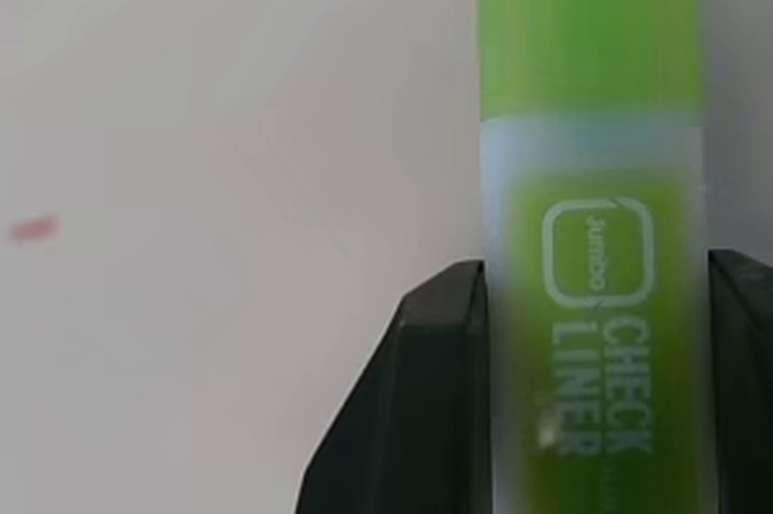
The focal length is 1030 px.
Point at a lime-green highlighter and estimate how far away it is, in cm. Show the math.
Pixel: (590, 149)
Opposite edges: (489, 269), (702, 259)
Size in the image = √((702 - 489)² + (269 - 259)²) = 213 px
Real size ≈ 2.3 cm
Depth = focal length × real size / size in the image = 1030 × 2.3 / 213 = 11.1 cm
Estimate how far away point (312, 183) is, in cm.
16.5
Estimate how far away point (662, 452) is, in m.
0.108
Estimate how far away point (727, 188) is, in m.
0.145
